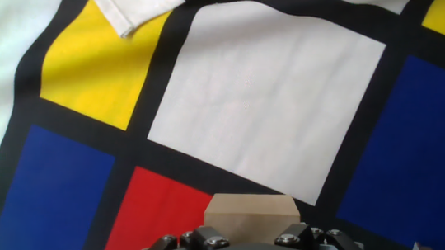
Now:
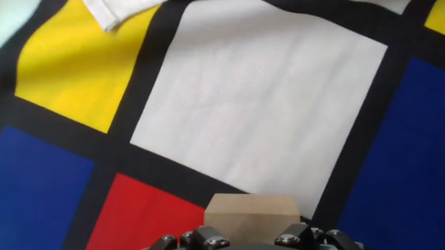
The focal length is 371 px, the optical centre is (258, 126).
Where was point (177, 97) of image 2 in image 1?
[189, 96]
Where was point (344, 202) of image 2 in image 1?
[344, 191]
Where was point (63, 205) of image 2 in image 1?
[88, 196]
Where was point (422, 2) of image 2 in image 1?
[420, 3]
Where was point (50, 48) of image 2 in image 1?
[71, 52]
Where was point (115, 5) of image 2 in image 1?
[129, 11]
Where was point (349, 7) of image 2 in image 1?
[350, 9]
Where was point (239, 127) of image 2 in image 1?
[246, 123]
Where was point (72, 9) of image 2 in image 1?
[88, 14]
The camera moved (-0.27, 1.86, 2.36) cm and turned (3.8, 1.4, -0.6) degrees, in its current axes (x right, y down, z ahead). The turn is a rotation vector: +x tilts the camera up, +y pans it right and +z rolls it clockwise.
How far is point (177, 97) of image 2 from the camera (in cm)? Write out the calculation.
Match in image 1: (189, 96)
Lens distortion: small
With the camera's turn undone = (189, 96) rotated by (-3.8, -1.4, 0.6) degrees = (180, 120)
Parallax in y = 120 − 97 = 23 px
Pixels from centre = 120 − 126 = -6 px
Depth = (focal length × move down − pixels from centre × move ahead) / parallax = (371 × 1.86 − (-6) × 2.36) / 23 = (690.06 − (-14.16)) / 23 = 704.22 / 23 = 30.6 cm
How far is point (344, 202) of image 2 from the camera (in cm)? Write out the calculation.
Match in image 1: (344, 191)
Lens distortion: small
With the camera's turn undone = (344, 191) rotated by (-3.8, -1.4, 0.6) degrees = (335, 217)
Parallax in y = 217 − 202 = 15 px
Pixels from centre = 217 − 126 = 91 px
Depth = (focal length × move down − pixels from centre × move ahead) / parallax = (371 × 1.86 − 91 × 2.36) / 15 = (690.06 − 214.76) / 15 = 475.3 / 15 = 31.7 cm
